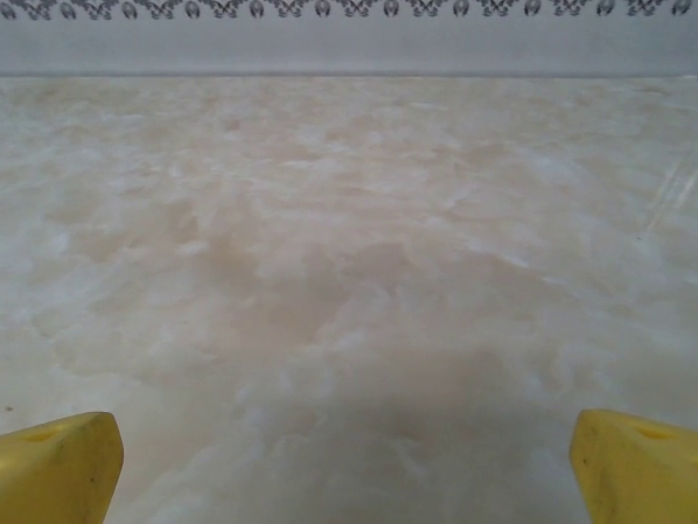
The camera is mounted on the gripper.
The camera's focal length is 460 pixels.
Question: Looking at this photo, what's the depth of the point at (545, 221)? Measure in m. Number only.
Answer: 0.267

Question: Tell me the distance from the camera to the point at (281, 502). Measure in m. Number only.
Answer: 0.165

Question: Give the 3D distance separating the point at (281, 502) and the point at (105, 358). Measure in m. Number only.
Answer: 0.106

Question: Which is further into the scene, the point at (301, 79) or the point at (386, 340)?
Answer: point at (301, 79)

